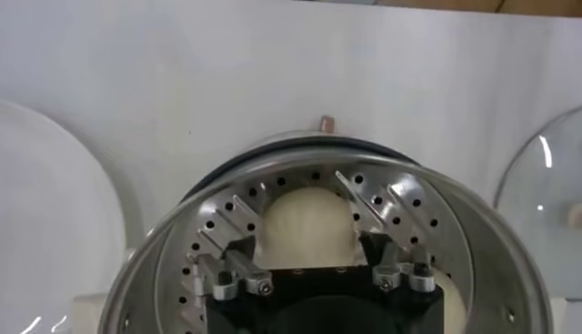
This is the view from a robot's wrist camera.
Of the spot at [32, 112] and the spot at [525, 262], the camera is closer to the spot at [525, 262].
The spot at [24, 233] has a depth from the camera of 38.7 cm.
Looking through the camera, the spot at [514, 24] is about 37.4 cm away.
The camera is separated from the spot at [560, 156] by 40.4 cm.
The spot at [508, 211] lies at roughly 41.2 cm from the camera.
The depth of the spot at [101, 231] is 38.4 cm.
